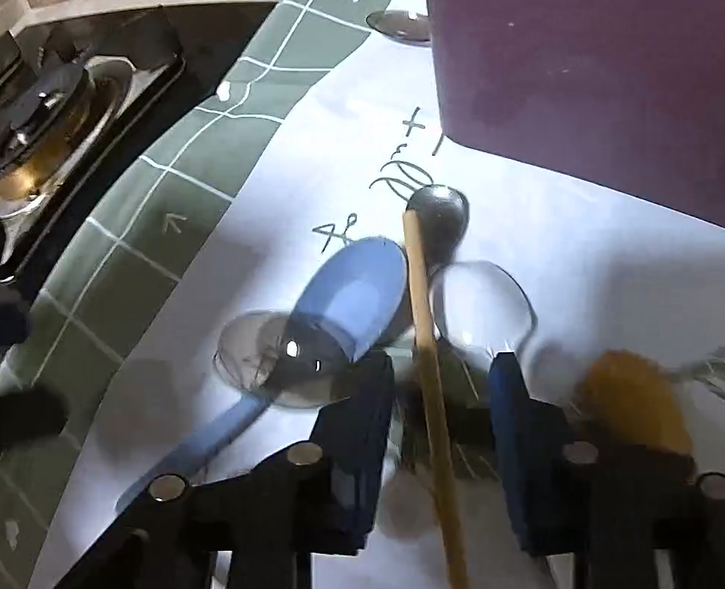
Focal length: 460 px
What's the camera's distance to the surface at <531, 179>? A rough figure will do. Tell me briefly. -> Close to 18 centimeters.
Seen from the camera, which is farther off, the surface at <204, 115> or the chopstick at <431, 373>? Answer in a sentence. -> That's the surface at <204, 115>.
Tell me how much more distant the surface at <532, 20> is than the surface at <693, 43>. A rough figure will do. Tell me briefly. -> Approximately 3 centimeters.
Out of the surface at <267, 232> and the surface at <450, 315>, which is closer in? Tell me briefly. -> The surface at <450, 315>, I think.
